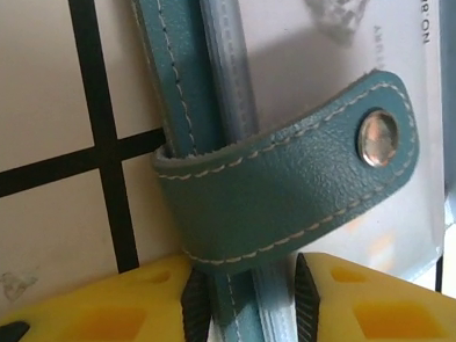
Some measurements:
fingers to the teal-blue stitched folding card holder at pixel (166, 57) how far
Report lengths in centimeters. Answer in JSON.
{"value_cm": 4.9}
